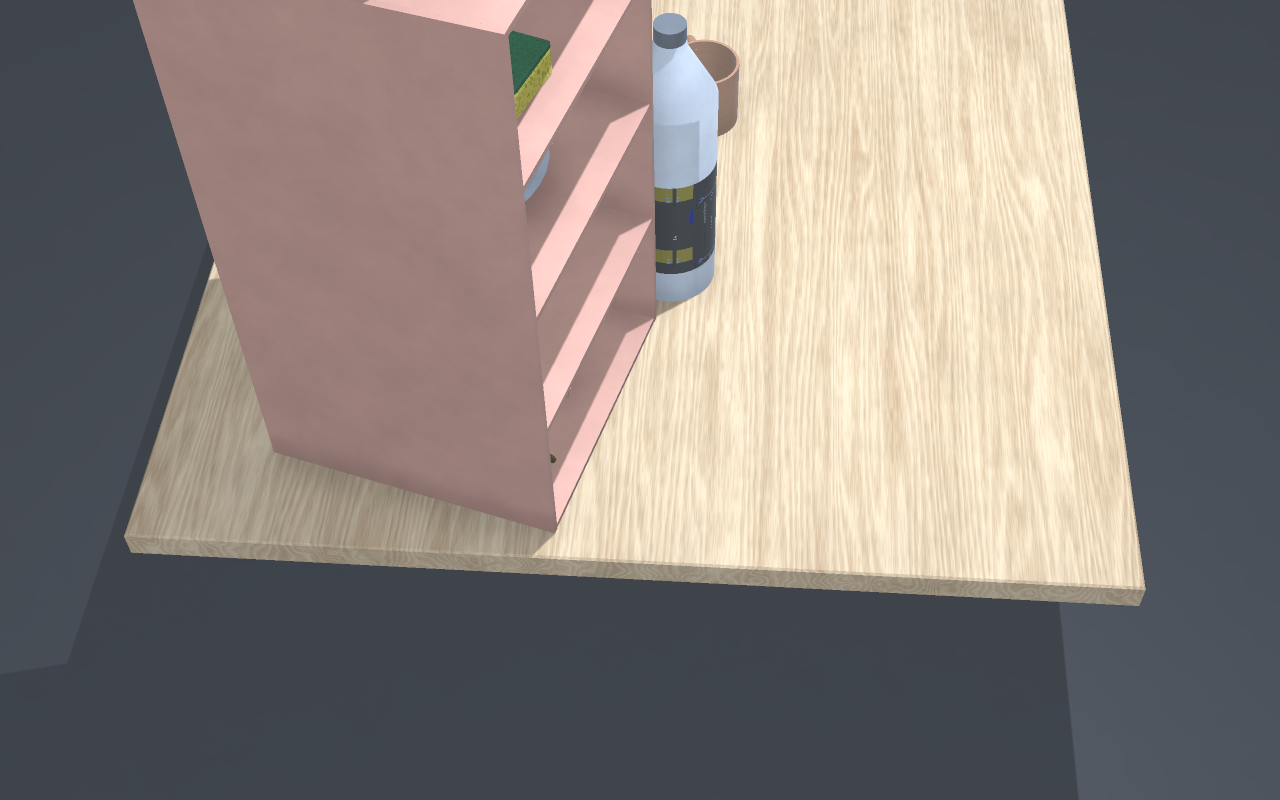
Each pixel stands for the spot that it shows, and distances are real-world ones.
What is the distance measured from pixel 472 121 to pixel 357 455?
0.471 metres

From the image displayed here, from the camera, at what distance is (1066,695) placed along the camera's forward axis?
6.938 feet

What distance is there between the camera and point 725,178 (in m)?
1.772

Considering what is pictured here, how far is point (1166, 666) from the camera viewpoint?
2138 millimetres

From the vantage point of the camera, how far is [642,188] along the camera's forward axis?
4.945ft

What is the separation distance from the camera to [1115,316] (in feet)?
8.272

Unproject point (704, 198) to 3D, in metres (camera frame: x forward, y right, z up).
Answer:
(1.568, 0.061, 0.191)

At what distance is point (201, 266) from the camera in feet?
8.606

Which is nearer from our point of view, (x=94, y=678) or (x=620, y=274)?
(x=620, y=274)

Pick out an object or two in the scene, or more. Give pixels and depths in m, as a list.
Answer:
- bottle (683, 163): 1.518 m

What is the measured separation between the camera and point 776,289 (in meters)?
1.668

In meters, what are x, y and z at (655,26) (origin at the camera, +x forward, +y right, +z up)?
(1.445, 0.014, 0.326)

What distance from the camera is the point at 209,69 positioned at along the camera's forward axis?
1175mm

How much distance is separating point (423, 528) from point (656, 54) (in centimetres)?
47.1

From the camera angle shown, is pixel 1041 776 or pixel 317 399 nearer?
pixel 317 399

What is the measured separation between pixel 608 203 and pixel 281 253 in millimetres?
348

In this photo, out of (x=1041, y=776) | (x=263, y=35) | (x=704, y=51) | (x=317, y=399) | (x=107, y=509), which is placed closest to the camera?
(x=263, y=35)

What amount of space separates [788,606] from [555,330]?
874 mm
